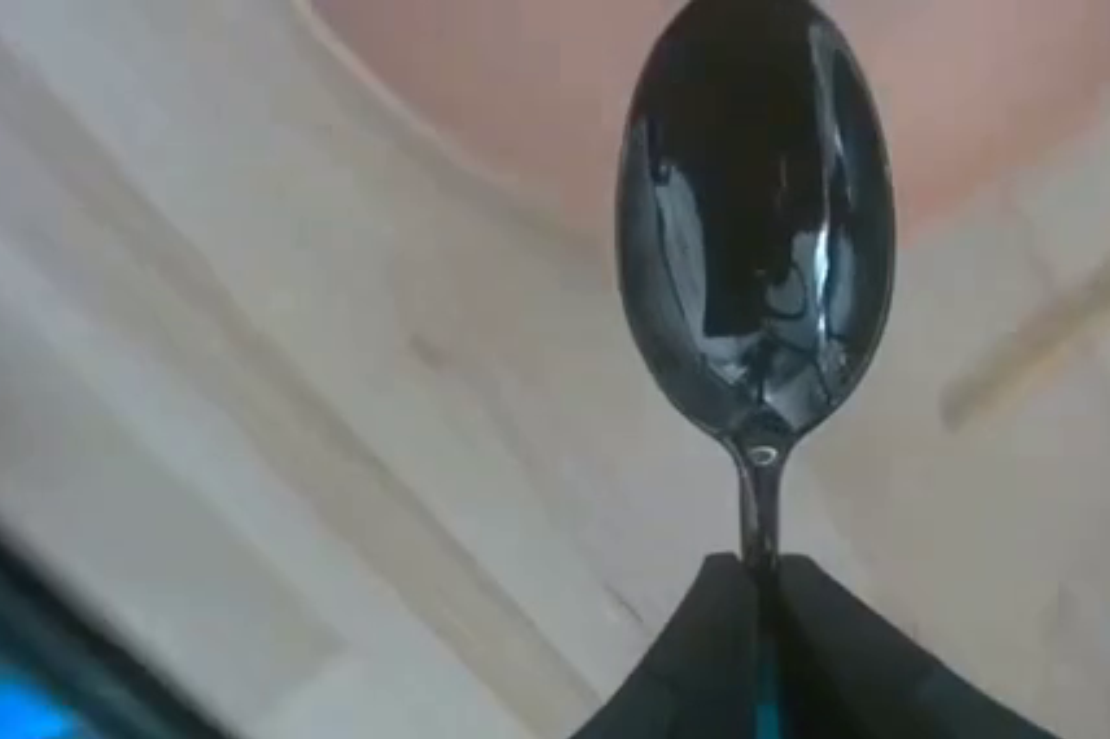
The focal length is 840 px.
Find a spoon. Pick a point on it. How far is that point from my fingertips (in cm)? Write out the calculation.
Where the fingertips would meet: pixel (762, 605), depth ≈ 10.9 cm
Spoon: pixel (755, 185), depth ≈ 9.8 cm
Forward = object depth - fingertip depth = 9.8 - 10.9 = -1.1 cm
Right of the fingertips ≈ -0.2 cm
Down from the fingertips ≈ -5.1 cm
Straight-line distance = √(forward² + right² + down²) = √((-1.1)² + (-0.2)² + (-5.1)²) = 5.2 cm
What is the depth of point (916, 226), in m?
0.238
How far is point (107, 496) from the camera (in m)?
0.232
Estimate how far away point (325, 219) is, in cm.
21.9
